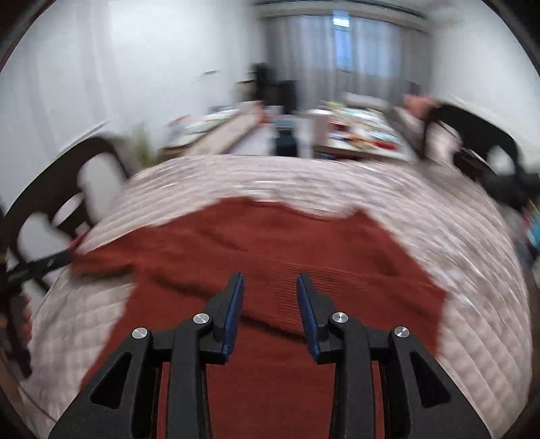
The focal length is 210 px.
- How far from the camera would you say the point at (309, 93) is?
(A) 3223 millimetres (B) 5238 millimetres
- A
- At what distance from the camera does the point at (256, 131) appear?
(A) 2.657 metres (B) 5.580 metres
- A
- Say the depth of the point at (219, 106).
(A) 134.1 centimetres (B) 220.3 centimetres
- B
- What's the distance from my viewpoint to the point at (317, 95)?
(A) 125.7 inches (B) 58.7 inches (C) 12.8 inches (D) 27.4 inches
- A
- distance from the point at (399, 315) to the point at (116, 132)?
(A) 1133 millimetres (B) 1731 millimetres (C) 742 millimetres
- B
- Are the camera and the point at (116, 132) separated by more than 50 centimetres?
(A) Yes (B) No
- A
